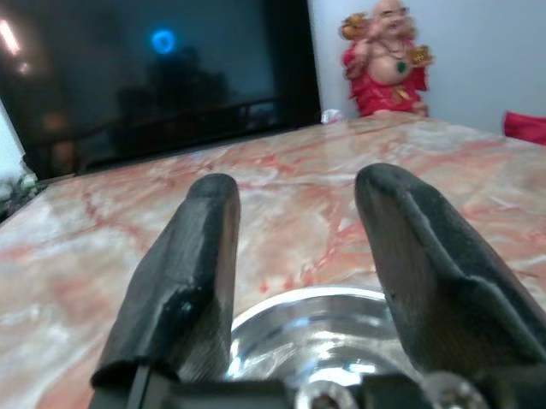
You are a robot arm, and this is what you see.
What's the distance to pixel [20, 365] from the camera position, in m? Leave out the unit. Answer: 0.253
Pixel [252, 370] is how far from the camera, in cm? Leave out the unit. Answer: 19.5
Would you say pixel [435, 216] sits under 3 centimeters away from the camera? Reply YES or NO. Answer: NO
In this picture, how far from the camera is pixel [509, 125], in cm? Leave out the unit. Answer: 82.3
